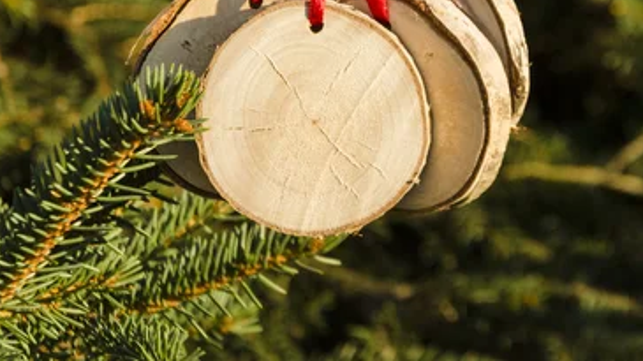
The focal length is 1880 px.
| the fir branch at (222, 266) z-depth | 24.8in |
